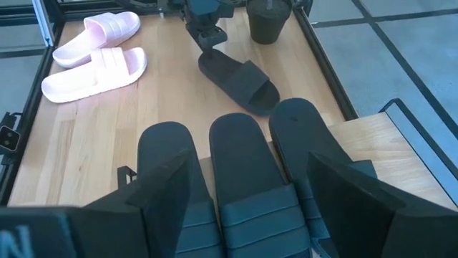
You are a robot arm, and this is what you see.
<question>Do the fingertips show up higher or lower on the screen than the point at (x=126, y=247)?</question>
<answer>Higher.</answer>
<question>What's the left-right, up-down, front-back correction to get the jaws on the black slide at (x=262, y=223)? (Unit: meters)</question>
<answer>0.02 m to the right / 0.10 m down / 0.07 m forward.</answer>
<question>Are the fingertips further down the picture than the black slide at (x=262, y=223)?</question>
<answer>No.</answer>
